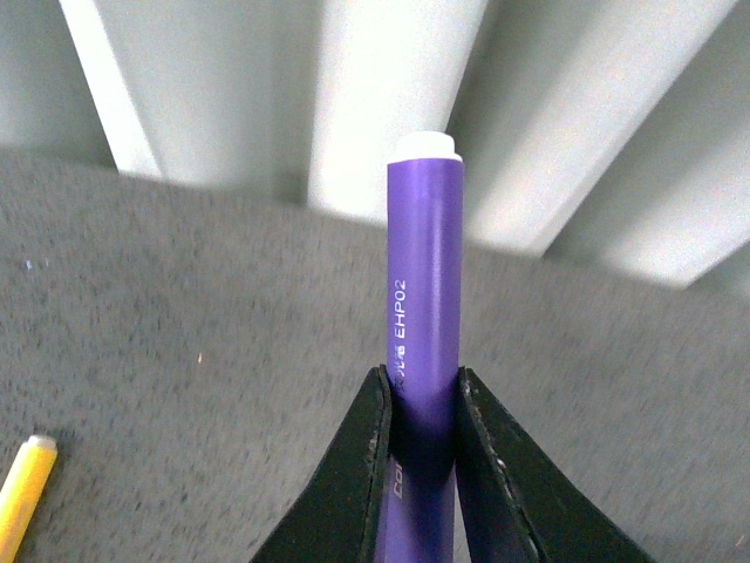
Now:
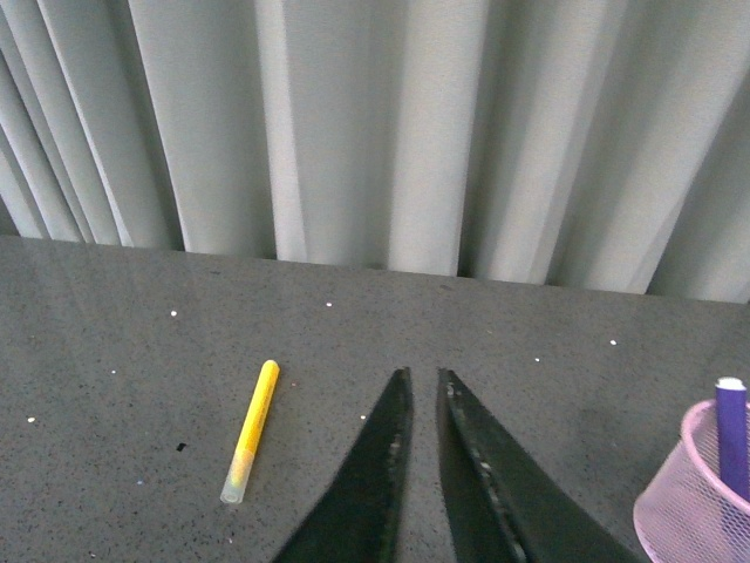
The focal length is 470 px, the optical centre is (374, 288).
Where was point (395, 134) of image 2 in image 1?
out of view
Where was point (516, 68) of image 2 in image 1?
out of view
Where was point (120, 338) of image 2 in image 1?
out of view
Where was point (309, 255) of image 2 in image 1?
[165, 168]
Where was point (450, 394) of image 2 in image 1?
on the gripper
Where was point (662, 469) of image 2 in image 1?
out of view
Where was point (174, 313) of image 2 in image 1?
out of view
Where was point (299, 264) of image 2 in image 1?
[147, 183]
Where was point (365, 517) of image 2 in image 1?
on the gripper
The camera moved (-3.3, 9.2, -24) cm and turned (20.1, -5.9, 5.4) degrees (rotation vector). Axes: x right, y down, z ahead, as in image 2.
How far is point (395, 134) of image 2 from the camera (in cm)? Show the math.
Match in image 1: out of view, so can't triangulate
Depth: about 51.0 cm
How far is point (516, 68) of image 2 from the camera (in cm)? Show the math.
Match in image 1: out of view, so can't triangulate
Depth: about 46.4 cm
